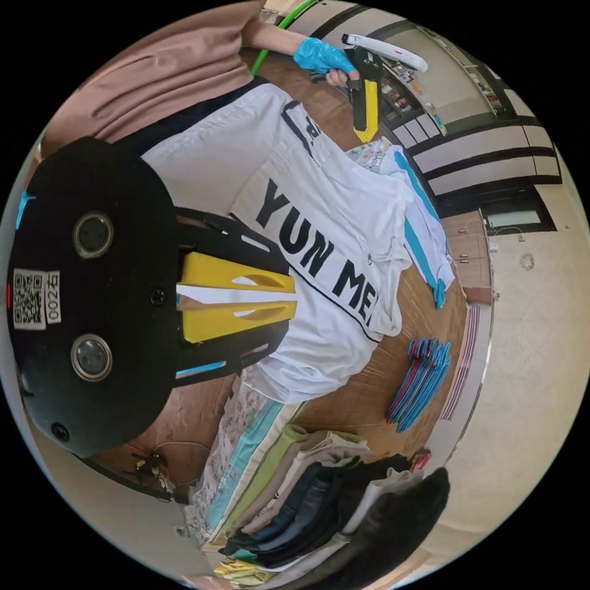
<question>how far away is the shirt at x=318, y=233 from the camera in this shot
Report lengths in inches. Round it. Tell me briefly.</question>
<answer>16 inches, roughly.</answer>
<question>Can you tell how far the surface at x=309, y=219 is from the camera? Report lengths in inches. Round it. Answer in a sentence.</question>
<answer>The depth is 15 inches.</answer>
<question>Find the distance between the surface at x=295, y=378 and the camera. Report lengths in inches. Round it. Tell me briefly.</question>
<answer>Looks like 17 inches.</answer>
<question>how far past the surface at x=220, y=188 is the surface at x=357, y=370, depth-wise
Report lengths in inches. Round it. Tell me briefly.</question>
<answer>Estimated 9 inches.</answer>
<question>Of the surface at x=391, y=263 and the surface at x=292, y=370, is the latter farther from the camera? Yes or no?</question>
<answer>no</answer>
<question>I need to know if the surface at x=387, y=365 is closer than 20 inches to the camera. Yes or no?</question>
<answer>no</answer>
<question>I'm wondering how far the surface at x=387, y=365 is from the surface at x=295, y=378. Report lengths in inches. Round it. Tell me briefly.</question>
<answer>~18 inches</answer>
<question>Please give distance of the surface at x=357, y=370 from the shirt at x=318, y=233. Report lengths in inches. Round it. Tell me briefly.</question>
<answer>Looks like 16 inches.</answer>
